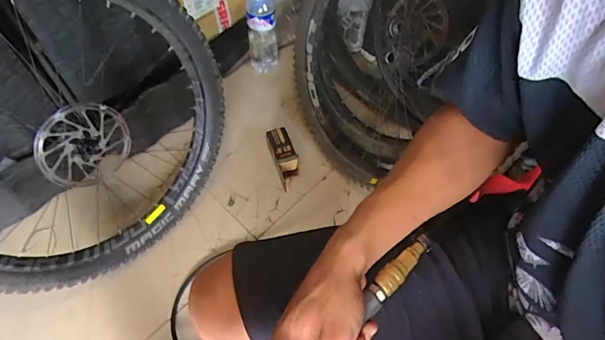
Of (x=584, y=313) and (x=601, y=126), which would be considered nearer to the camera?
(x=601, y=126)

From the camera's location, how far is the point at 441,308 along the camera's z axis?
45.7 cm

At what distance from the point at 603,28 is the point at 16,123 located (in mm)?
1028

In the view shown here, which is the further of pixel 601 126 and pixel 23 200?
pixel 23 200

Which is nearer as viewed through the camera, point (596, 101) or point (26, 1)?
point (596, 101)

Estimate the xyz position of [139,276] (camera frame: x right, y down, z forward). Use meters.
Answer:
(-0.391, 0.255, 0.988)

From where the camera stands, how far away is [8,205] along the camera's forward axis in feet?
3.271

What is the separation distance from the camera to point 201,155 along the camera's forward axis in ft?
3.416

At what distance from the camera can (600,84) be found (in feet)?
0.821

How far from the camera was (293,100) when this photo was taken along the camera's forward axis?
4.190 feet

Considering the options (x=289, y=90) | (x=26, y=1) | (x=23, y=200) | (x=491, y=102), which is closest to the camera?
(x=491, y=102)

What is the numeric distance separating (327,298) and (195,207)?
30.78 inches

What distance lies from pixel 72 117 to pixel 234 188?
0.466m

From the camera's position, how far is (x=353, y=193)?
1.127 meters

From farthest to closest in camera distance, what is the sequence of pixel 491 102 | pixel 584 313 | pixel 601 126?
1. pixel 491 102
2. pixel 584 313
3. pixel 601 126

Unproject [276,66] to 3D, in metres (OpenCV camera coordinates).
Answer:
(-0.089, -0.353, 1.399)

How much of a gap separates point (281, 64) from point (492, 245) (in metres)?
1.075

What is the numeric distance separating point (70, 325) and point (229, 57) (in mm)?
872

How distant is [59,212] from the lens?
105.8 centimetres

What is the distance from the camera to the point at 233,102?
4.148 ft

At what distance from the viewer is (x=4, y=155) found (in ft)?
3.067

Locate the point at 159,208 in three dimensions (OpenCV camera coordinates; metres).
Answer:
(-0.358, 0.096, 1.027)

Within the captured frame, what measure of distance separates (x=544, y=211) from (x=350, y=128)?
0.864 metres
